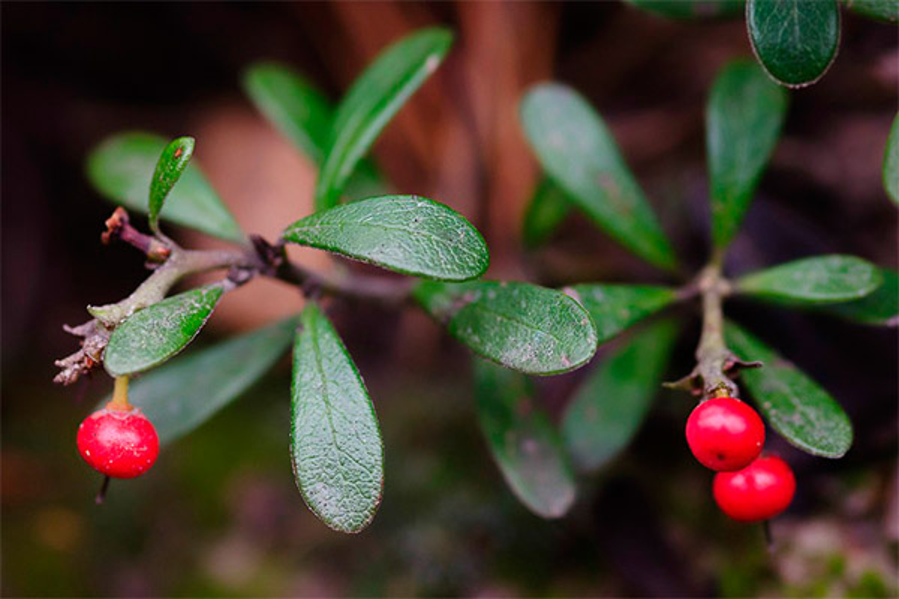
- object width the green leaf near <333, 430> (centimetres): 0.8
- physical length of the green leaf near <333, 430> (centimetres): 2.3
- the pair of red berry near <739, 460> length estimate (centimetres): 1.2
